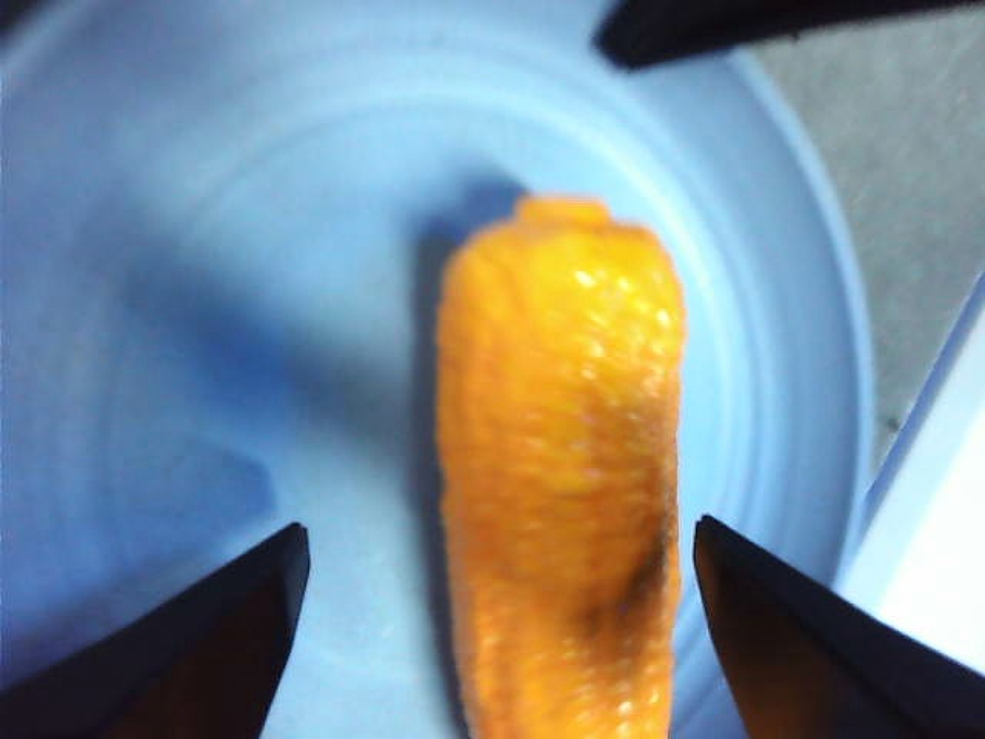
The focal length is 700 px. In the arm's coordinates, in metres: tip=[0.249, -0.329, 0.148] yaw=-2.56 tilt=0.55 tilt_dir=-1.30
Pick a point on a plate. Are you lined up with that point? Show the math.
Plate: pixel (243, 188)
Going straight down, the gripper lands at: (497, 533)
Gap right in the picture ≈ -0.052 m
Gap up in the picture ≈ 0.074 m
Picture right, in the arm's axes = (cos(yaw), sin(yaw)) = (cos(-2.56), sin(-2.56)) = (-0.836, -0.549)
Picture up, in the arm's axes = (-sin(yaw), cos(yaw)) = (0.549, -0.836)
Move = gap right × picture right + gap up × picture up = -0.052 × (-0.836, -0.549) + 0.074 × (0.549, -0.836) = (0.084, -0.033) m
Goal = tip + move = (0.249, -0.329) + (0.084, -0.033) = (0.333, -0.362) m
Distance to move = √(0.084² + (-0.033)²) = 0.090 m
Lined up (within 0.02 m)? 0.090 ≥ 0.02, so no
